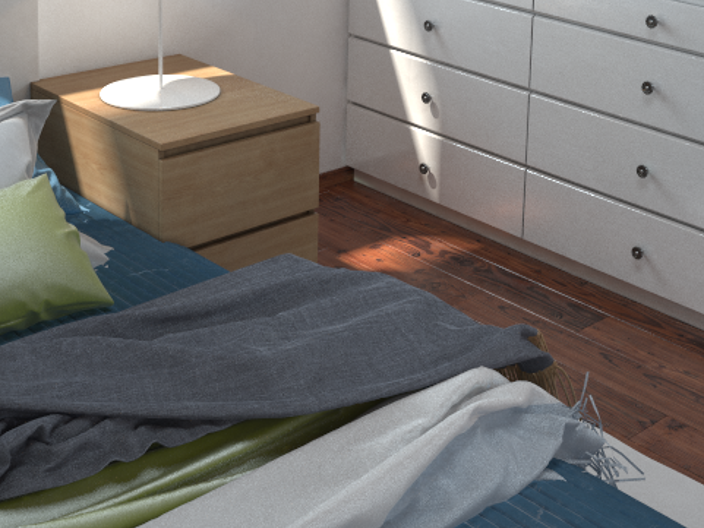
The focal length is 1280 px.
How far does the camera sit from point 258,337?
2176mm

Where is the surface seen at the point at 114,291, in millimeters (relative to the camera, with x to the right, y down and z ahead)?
(-460, 44, 2675)

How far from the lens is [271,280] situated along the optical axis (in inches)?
97.4

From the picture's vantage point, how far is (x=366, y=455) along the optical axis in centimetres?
201

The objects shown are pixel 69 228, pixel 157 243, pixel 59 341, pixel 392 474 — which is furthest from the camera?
pixel 157 243

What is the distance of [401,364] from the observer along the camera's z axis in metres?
2.16

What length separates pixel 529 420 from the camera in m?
2.14

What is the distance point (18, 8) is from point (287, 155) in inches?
29.7

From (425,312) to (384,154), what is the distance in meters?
1.62

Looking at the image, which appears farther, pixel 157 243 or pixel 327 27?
pixel 327 27

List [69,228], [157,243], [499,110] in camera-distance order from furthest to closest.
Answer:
[499,110]
[157,243]
[69,228]

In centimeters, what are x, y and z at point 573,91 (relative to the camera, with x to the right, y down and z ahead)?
(56, -42, 323)

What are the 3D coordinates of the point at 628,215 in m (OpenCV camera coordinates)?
(0.68, -0.11, 3.20)

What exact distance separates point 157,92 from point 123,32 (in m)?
0.36

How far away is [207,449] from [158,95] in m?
1.26

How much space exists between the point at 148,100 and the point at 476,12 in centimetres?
92

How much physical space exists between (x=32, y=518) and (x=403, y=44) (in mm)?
2083

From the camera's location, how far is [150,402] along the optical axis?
2.03 metres

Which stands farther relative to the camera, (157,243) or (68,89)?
(68,89)

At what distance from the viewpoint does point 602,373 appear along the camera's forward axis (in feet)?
9.79

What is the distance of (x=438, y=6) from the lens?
3.53 metres

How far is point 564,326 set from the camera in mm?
3188

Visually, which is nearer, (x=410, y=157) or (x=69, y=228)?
(x=69, y=228)
